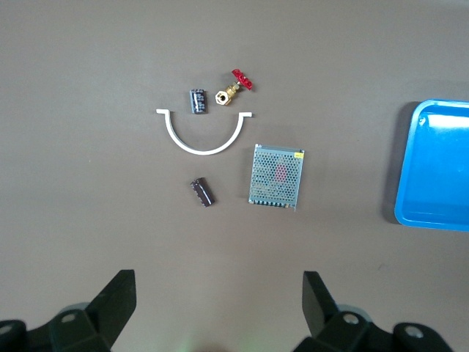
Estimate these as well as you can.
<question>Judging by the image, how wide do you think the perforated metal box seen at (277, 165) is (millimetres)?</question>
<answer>99 mm</answer>
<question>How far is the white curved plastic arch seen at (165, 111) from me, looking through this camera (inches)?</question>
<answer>23.1 in</answer>
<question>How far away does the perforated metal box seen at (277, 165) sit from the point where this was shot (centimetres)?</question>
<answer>58.3 cm</answer>
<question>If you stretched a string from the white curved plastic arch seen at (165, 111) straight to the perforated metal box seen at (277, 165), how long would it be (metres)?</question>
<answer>0.256 m</answer>
